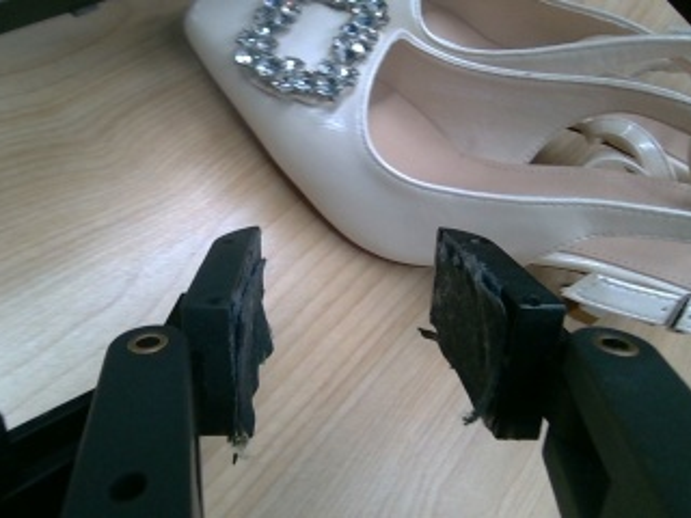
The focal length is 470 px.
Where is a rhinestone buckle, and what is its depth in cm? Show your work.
Position in the image: (281, 74)
Edges: (236, 51), (368, 51)
Size in pixels = 368 − 236 = 132 px
Physical size ≈ 4.4 cm
Depth = focal length × physical size ÷ size in pixels = 470 × 4.4 ÷ 132 = 15.7 cm
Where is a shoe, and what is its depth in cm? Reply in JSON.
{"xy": [411, 134], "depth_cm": 19.9}
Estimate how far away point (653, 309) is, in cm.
15.9
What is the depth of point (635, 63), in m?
0.165
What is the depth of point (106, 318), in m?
0.140
